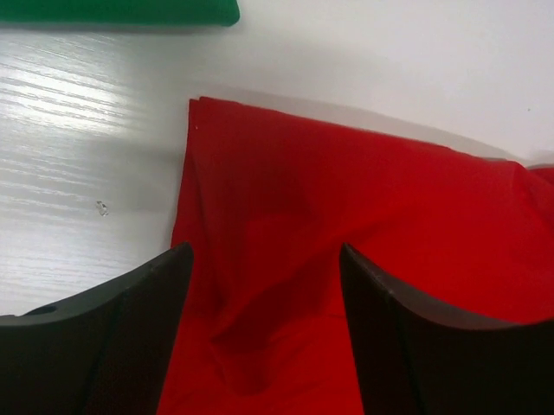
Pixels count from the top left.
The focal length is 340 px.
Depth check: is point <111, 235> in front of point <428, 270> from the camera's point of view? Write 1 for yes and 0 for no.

1

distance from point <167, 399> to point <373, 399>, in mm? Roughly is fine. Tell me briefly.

133mm

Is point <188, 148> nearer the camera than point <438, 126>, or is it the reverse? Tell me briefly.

Point <188, 148> is closer to the camera.

